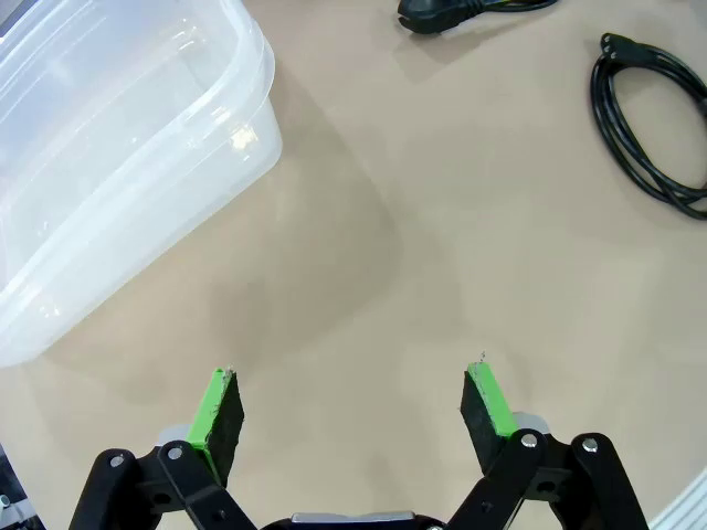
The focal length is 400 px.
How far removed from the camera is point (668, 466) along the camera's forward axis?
0.679 feet

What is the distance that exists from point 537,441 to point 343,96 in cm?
24.5

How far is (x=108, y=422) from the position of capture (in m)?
0.257

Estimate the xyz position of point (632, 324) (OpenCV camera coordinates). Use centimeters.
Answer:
(18.9, 3.5, 22.4)

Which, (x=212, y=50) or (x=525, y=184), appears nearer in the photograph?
(x=525, y=184)

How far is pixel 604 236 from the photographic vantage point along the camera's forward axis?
0.761 feet

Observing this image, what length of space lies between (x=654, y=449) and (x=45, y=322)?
0.434 metres

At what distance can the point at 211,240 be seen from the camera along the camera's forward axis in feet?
0.856

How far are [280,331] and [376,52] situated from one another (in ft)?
0.685

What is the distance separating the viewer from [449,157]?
0.249 m

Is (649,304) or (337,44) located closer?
(649,304)

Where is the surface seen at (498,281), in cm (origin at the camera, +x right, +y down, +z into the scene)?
(9.0, 0.5, 23.7)

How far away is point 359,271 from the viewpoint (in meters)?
0.248

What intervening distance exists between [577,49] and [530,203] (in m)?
0.146

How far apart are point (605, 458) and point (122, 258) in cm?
25.1

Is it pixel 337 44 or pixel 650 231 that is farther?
pixel 337 44

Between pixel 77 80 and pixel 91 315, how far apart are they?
200 millimetres

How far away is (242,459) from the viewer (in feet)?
0.798

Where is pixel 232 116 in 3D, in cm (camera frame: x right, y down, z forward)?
(-5.0, -6.5, 15.3)

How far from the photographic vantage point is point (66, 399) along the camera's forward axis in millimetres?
264

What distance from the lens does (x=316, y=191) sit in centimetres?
25.6
